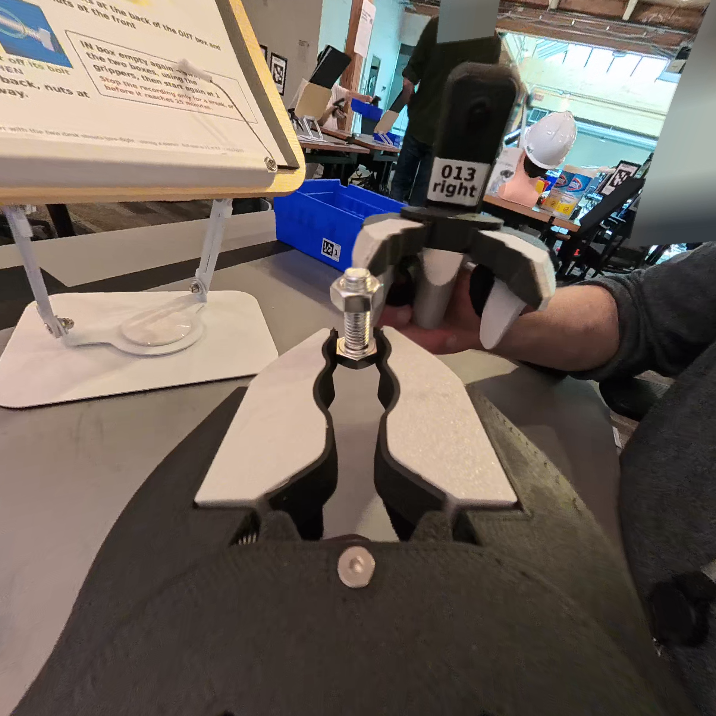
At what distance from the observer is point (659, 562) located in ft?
0.702

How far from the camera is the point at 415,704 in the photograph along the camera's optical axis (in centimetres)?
3.7

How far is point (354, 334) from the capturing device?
11.6 centimetres

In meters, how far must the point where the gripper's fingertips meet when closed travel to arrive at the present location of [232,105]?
0.271

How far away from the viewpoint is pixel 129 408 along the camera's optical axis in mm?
251

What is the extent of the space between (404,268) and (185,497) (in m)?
0.189

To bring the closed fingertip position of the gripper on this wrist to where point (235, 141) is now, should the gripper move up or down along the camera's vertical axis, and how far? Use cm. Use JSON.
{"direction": "up", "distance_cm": 17.7}

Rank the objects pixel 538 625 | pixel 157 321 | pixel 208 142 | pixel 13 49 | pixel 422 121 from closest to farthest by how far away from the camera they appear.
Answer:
pixel 538 625
pixel 13 49
pixel 208 142
pixel 157 321
pixel 422 121

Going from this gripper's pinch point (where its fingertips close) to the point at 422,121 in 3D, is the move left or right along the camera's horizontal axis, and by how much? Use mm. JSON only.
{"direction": "right", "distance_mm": 392}

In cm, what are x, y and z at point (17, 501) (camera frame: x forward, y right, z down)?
(18.6, -21.1, 8.9)

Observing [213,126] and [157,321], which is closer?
[213,126]

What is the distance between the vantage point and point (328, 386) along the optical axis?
100mm

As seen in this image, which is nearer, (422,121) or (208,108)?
(208,108)

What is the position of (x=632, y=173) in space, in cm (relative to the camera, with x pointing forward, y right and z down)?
(243.4, 222.2, -149.7)

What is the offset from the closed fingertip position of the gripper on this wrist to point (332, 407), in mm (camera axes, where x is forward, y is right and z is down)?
(159, -26, 60)

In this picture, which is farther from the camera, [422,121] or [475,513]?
[422,121]

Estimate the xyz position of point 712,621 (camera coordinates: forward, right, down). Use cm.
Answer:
(17.6, 20.8, 15.4)

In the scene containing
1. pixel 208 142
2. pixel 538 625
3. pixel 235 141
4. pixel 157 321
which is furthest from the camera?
pixel 157 321

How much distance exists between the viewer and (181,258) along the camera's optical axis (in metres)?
0.460

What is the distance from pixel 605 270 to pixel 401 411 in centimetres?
400.4

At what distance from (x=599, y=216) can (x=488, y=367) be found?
80.53 inches

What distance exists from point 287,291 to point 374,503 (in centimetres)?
32.7

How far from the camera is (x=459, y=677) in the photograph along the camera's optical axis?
0.039 metres

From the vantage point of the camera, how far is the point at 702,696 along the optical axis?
0.560 ft

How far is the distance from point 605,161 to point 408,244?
6.794m

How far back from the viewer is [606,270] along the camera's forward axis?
3.063 meters
